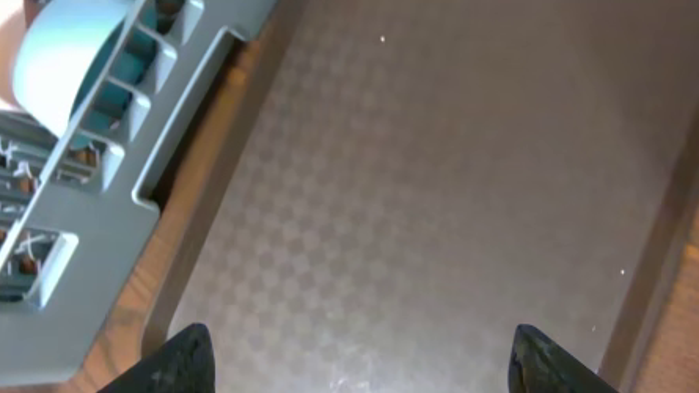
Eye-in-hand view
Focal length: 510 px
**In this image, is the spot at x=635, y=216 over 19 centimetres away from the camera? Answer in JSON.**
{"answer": true}

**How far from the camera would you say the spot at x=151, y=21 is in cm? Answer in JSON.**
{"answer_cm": 33.6}

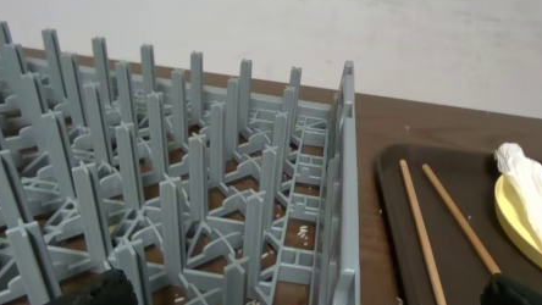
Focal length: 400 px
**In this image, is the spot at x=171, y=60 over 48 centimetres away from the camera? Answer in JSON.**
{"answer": true}

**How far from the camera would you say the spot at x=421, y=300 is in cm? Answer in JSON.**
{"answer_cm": 28.7}

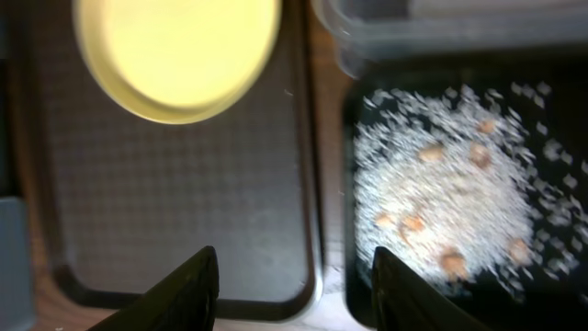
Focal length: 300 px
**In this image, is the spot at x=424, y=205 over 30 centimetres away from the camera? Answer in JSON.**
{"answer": false}

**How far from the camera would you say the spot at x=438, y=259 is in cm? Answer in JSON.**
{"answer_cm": 23.4}

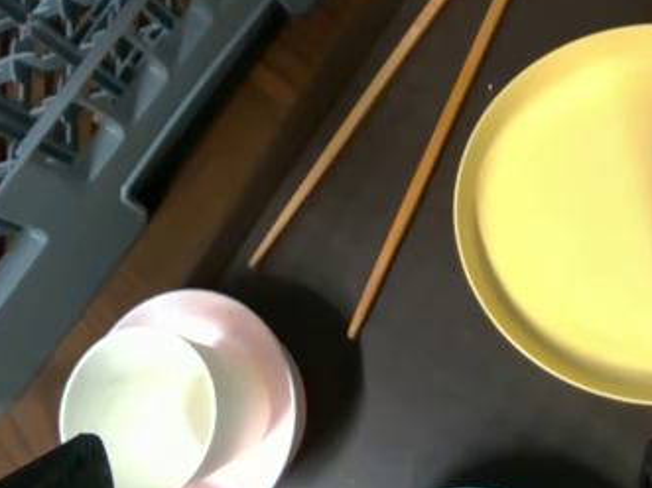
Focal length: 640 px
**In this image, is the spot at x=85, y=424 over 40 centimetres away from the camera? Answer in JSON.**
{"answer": false}

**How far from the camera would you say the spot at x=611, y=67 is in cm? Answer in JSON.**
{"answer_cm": 32.1}

